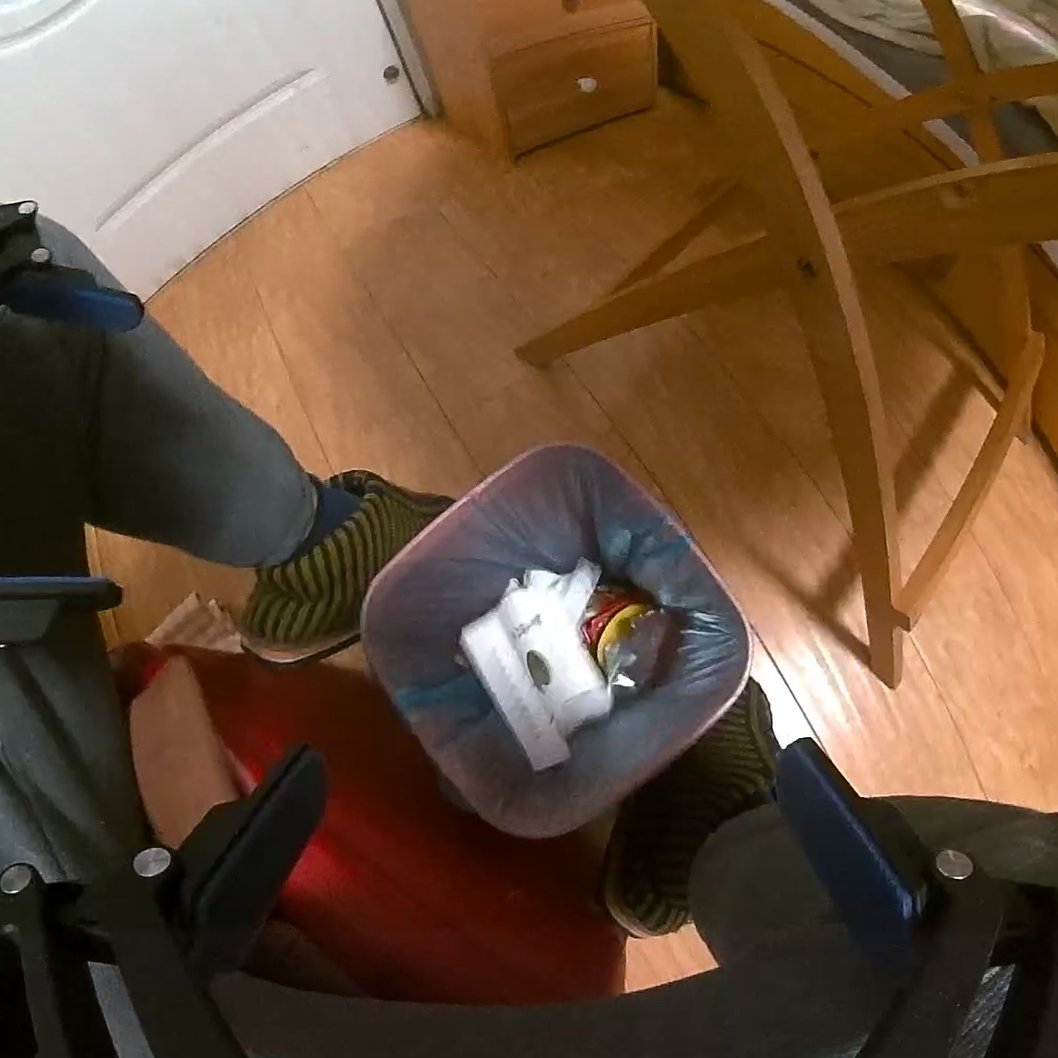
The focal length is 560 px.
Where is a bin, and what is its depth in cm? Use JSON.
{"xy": [556, 636], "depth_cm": 46.6}
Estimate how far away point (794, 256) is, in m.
0.241
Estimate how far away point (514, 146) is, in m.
0.817
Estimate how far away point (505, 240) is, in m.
0.814
